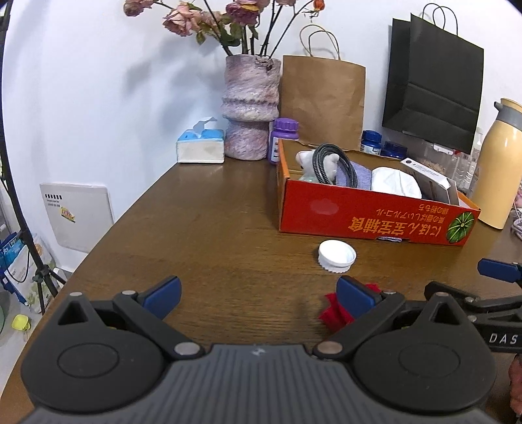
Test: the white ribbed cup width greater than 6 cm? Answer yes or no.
No.

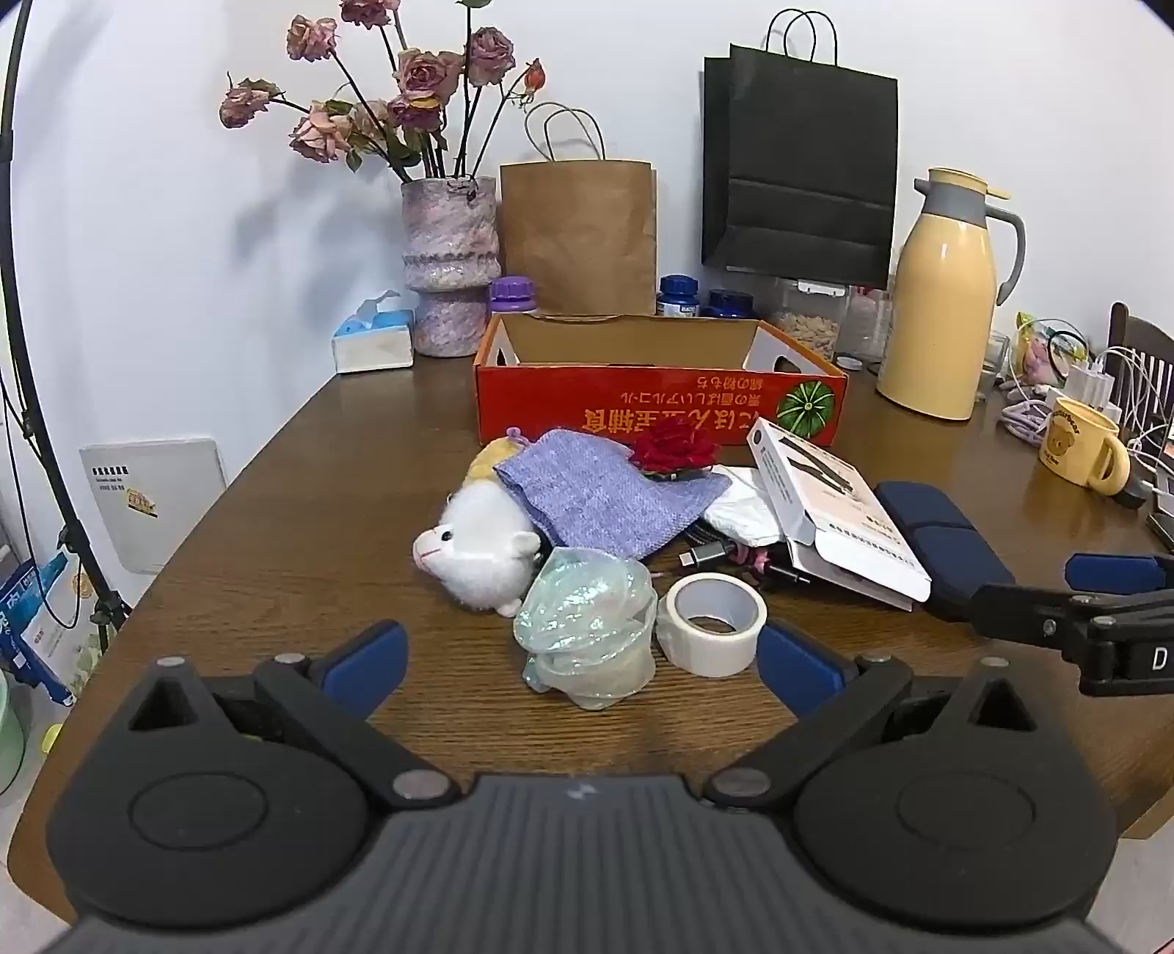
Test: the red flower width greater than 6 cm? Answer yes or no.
No.

